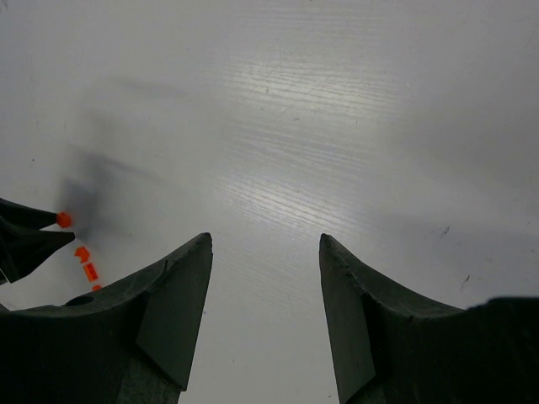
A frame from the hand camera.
Forward gap along the gripper's pointing direction between gripper tips and the small orange lego seen at (64, 220) in m? 0.179 m
How far do I need to slide sideways to line up with the small orange lego seen at (64, 220) in m? 0.283 m to the left
